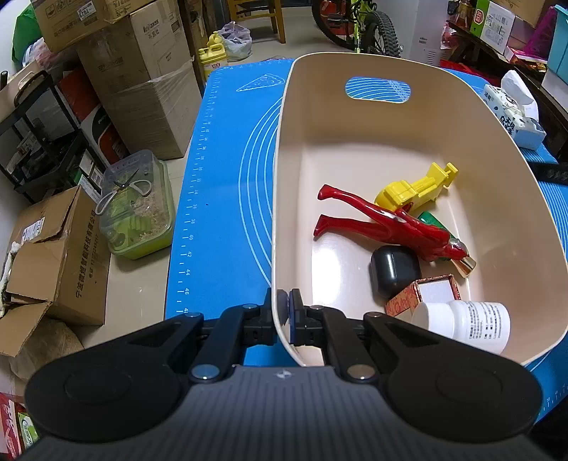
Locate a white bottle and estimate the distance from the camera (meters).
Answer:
(468, 325), 0.114 meters

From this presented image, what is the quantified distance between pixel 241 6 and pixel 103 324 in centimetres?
215.0

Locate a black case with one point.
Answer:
(394, 271)

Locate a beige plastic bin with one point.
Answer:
(284, 198)

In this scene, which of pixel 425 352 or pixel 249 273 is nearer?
pixel 425 352

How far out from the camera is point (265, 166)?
31.2 centimetres

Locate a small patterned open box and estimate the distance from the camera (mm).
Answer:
[426,292], 163 mm

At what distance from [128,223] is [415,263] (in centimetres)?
76.3

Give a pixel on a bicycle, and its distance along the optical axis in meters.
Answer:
(361, 21), 0.818 meters

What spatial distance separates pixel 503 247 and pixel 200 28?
1.661 m

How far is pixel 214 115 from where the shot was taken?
1.232ft

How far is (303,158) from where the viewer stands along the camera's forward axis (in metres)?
0.296

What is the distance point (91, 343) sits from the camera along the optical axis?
2.004 feet

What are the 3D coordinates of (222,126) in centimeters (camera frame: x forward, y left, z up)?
(35.7, 9.3, 15.5)

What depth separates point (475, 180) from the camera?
225 millimetres

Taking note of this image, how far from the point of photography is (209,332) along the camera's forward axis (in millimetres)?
87

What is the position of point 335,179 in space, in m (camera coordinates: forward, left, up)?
(0.291, -0.056, 0.060)

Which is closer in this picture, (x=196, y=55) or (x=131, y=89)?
(x=131, y=89)

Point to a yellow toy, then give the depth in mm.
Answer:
(415, 189), 230 mm

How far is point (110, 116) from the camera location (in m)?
0.770

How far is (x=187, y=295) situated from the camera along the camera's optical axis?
232mm

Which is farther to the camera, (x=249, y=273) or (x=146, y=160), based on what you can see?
(x=146, y=160)

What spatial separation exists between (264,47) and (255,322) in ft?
6.589
